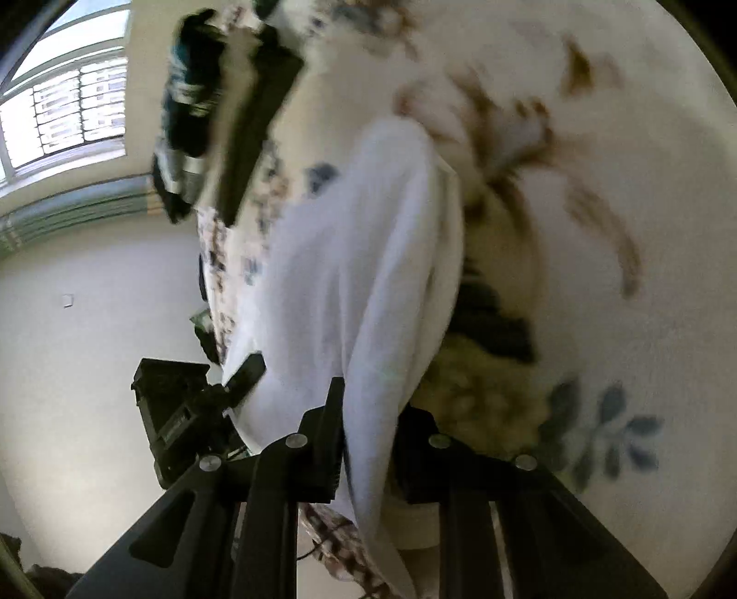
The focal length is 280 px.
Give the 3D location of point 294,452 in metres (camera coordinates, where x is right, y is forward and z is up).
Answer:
(-0.021, 0.072, -0.040)

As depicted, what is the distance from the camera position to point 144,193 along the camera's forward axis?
55.76 inches

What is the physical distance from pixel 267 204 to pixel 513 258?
0.312 metres

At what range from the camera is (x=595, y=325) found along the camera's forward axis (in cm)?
8.5

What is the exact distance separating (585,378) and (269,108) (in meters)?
0.380

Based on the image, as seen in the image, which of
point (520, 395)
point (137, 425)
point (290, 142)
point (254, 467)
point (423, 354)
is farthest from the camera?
point (137, 425)

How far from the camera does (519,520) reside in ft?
0.151

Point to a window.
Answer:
(69,101)

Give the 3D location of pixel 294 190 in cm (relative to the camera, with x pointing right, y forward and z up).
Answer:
(-7.6, 26.3, 12.5)

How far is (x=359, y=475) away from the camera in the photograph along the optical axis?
79 mm

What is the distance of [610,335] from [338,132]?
22.5 centimetres

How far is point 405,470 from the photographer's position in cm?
7.1

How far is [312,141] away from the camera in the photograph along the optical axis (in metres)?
0.226

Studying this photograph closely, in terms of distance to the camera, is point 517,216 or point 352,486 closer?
point 352,486

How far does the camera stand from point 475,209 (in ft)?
0.408

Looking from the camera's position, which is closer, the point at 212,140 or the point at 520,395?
the point at 520,395

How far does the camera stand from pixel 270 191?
0.316m

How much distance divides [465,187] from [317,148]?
158mm
